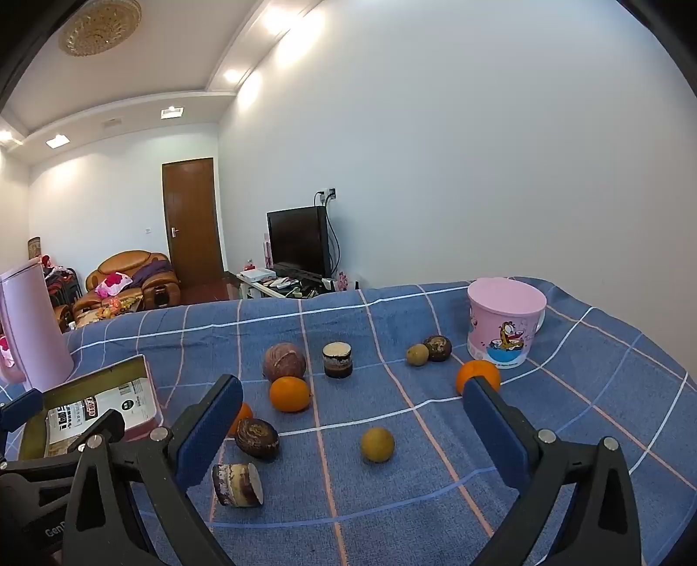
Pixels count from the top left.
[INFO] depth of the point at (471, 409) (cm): 9.2
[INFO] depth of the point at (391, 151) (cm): 120.0
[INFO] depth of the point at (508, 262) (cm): 91.6
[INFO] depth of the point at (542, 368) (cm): 26.2
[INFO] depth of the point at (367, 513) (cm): 13.7
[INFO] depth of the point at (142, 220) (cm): 300.8
